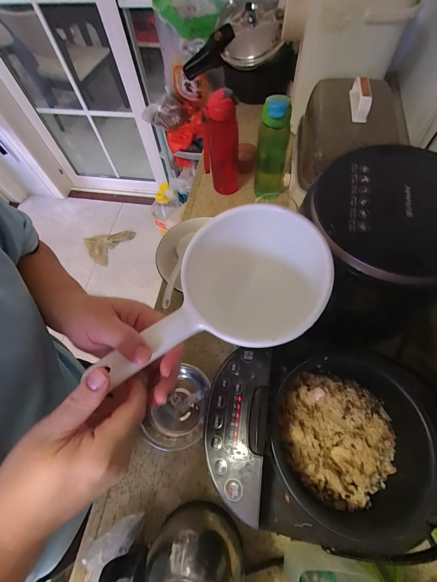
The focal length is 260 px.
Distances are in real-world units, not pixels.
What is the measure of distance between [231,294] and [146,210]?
4.473 ft

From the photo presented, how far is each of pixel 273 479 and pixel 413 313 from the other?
0.983 ft

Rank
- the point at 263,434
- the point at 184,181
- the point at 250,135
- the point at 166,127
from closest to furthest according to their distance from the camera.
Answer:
1. the point at 263,434
2. the point at 250,135
3. the point at 166,127
4. the point at 184,181

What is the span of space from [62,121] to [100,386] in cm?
245.0

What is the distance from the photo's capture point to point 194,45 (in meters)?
0.811

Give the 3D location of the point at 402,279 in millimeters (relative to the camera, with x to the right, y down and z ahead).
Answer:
(204, -13, 291)

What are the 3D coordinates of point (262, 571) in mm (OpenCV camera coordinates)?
(69, 441, 412)

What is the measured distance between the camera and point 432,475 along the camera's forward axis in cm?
33.4

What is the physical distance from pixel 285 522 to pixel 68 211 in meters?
1.957

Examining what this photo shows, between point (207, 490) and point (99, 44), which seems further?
point (99, 44)

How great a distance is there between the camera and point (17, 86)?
127.8 cm

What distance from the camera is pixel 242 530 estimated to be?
1.399ft

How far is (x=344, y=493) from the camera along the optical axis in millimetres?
356

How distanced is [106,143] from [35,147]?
42.6cm

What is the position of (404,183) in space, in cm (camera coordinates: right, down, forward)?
(22.8, -13.2, 32.2)

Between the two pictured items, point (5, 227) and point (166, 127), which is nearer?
point (5, 227)

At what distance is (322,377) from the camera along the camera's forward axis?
0.435m

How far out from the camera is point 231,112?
0.556 meters

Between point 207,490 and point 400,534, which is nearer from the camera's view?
point 400,534

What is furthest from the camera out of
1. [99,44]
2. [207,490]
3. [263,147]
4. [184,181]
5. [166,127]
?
[99,44]

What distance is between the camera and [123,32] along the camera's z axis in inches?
38.76

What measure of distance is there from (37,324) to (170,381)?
165 mm

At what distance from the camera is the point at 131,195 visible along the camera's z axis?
175.0 cm
